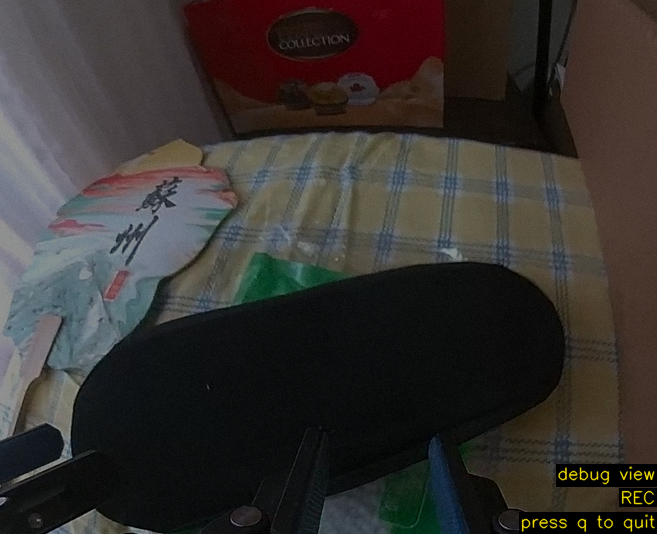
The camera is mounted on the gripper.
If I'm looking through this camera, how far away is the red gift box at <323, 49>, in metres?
0.476 metres
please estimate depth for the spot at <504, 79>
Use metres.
0.536 metres
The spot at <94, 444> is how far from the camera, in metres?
0.145 metres
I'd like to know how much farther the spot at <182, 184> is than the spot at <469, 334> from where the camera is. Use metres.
0.124 metres
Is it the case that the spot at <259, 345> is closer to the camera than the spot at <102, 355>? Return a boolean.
true
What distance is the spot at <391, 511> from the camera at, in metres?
0.121 metres
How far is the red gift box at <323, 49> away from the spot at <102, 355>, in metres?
0.446 metres
